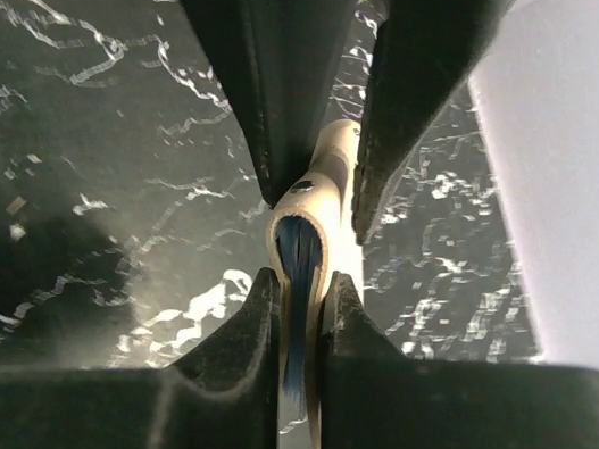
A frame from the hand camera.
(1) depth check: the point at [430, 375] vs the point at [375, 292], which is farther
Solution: point at [375, 292]
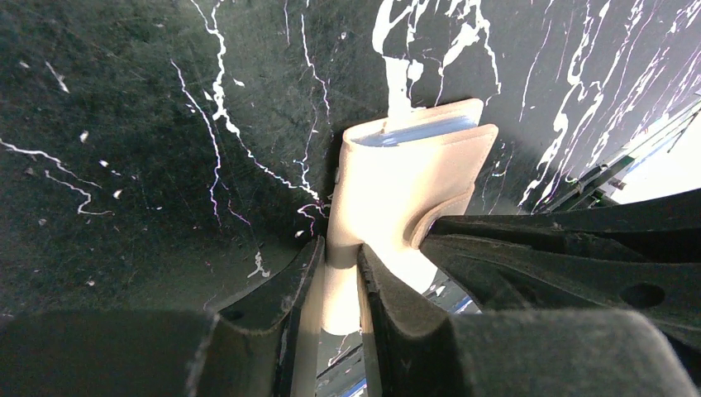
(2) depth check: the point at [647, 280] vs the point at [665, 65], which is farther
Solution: point at [665, 65]
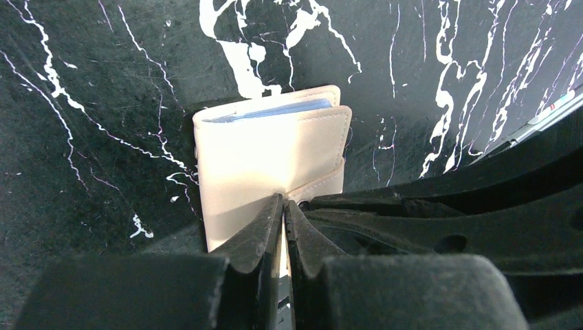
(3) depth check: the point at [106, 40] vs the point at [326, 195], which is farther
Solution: point at [326, 195]
